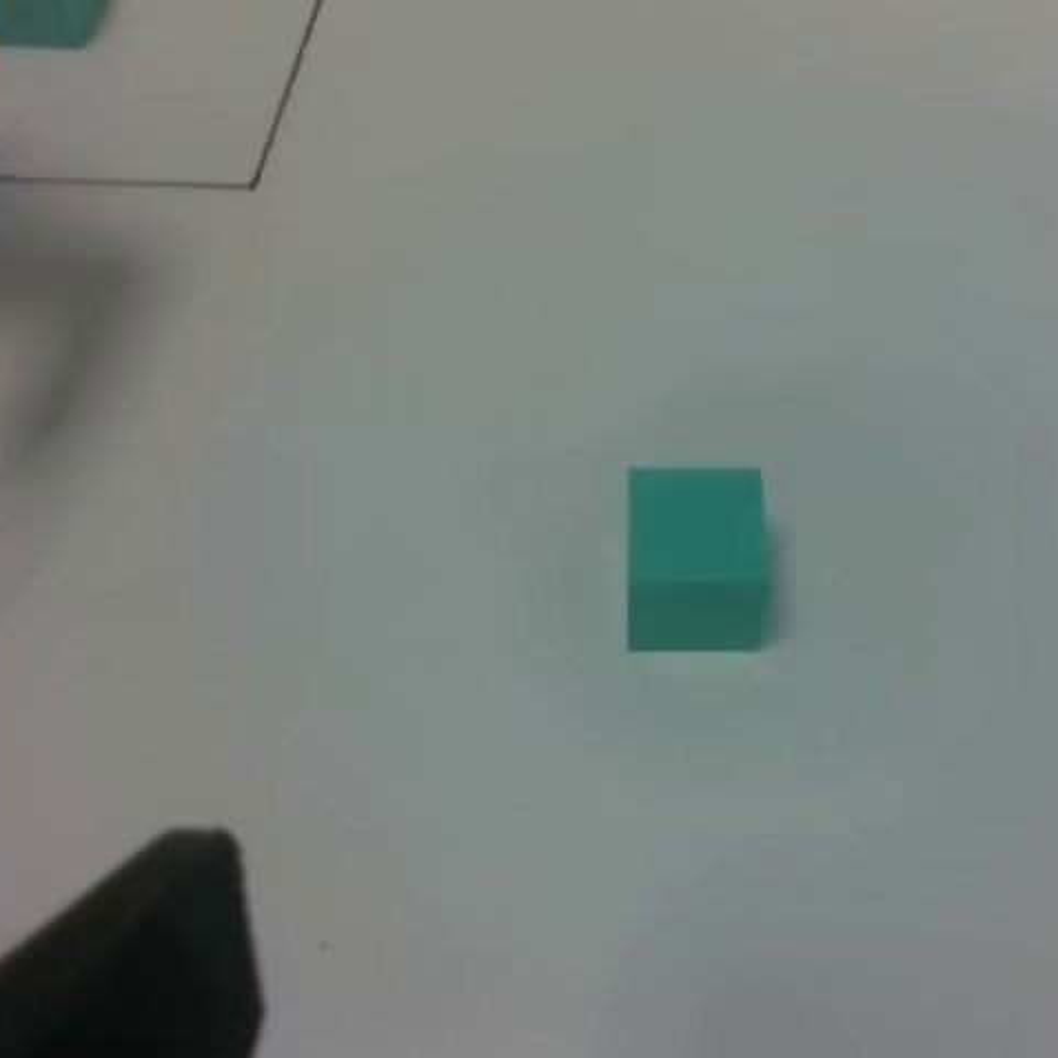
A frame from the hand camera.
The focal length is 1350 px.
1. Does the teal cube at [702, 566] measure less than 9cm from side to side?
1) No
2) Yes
2
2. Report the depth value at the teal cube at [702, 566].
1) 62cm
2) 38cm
2
